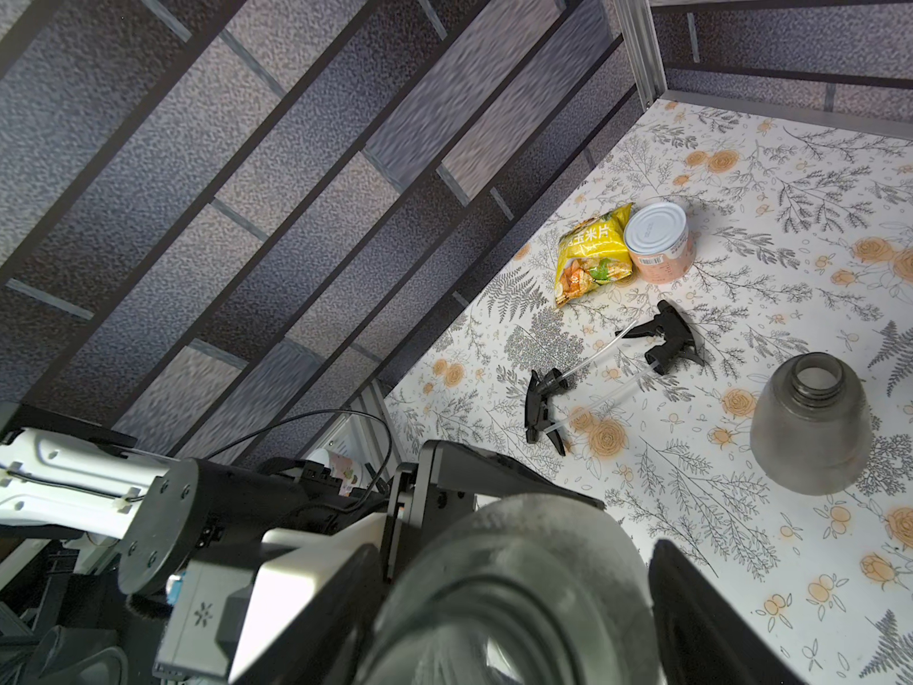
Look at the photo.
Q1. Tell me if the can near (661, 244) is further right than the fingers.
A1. Yes.

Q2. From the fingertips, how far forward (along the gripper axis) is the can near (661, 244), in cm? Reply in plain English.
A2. Looking down the gripper's axis, the fingertips are behind the can near (661, 244) by 39.7 cm.

